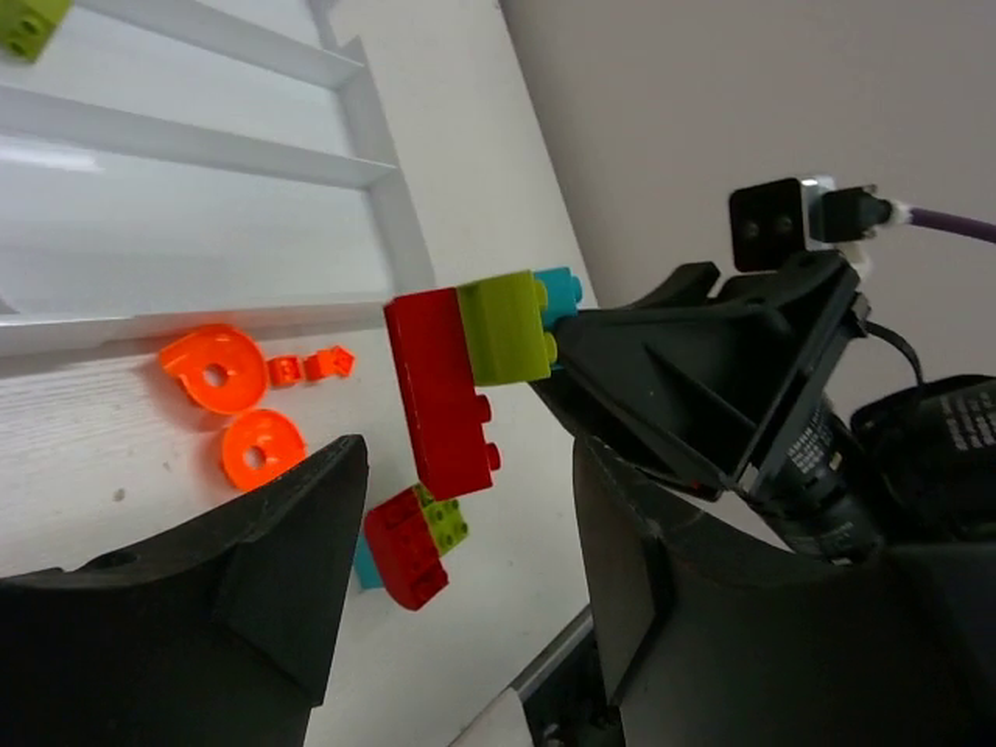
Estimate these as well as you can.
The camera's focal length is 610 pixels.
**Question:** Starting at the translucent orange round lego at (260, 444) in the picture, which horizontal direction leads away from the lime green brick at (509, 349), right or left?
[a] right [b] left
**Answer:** b

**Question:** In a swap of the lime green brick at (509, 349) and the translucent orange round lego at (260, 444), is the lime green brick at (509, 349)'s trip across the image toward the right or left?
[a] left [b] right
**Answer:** a

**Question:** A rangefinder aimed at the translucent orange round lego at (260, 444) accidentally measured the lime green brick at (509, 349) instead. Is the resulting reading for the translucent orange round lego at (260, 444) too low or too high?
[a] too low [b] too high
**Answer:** a

